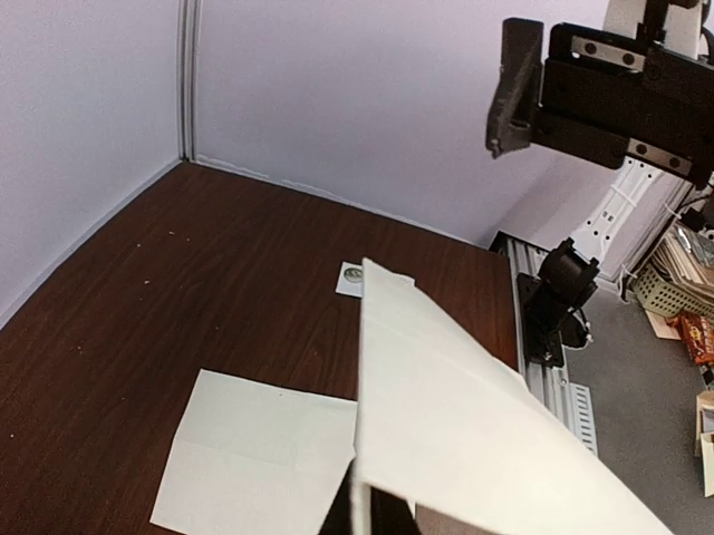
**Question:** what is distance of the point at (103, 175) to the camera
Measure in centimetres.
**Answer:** Around 52.6 cm.

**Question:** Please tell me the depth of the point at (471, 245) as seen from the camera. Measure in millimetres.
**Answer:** Roughly 695 mm from the viewpoint.

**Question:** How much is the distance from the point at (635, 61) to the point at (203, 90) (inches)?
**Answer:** The distance is about 30.3 in.

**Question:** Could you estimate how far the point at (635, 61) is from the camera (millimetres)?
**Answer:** 130 mm.

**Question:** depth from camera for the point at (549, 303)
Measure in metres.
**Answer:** Somewhere near 0.528 m.

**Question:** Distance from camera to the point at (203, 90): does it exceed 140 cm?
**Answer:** no

